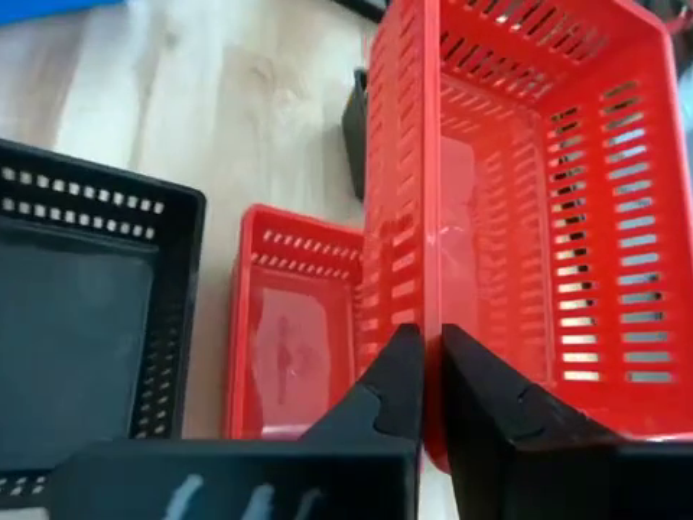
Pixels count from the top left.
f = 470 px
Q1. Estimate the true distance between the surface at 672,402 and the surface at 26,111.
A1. Roughly 36.3 centimetres.

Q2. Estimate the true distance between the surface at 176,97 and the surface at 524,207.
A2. Roughly 27.4 centimetres.

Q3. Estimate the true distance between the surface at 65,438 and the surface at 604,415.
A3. Roughly 24.2 centimetres.

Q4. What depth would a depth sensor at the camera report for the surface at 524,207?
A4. Roughly 19.6 centimetres.

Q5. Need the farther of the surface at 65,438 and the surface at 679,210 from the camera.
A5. The surface at 65,438.

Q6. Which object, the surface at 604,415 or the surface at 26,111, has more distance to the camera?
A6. The surface at 26,111.

